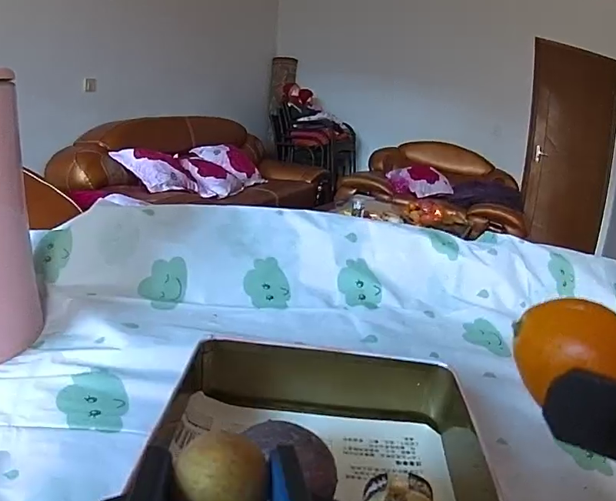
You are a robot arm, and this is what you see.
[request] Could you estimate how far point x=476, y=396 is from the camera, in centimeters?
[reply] around 31.7 cm
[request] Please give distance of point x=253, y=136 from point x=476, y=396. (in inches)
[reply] around 158.0 in
